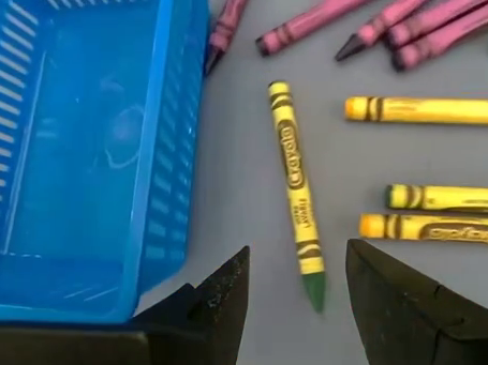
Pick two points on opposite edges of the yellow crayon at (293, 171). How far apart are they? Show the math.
Real size: about 9.2 cm
Edge pixels: (276, 82), (320, 312)
Size in pixels = sqrt((320 - 276)^2 + (312 - 82)^2) = 234 px
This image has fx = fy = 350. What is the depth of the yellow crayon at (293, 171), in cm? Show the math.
Distance from the camera = focal length * real size / size in pixels = 350 * 9.2 / 234 = 13.8 cm
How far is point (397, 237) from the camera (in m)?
0.123
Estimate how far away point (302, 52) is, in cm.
14.7
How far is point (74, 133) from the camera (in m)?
0.161
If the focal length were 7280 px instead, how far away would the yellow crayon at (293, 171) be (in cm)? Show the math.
Distance from the camera = focal length * real size / size in pixels = 7280 * 9.2 / 234 = 286.2 cm
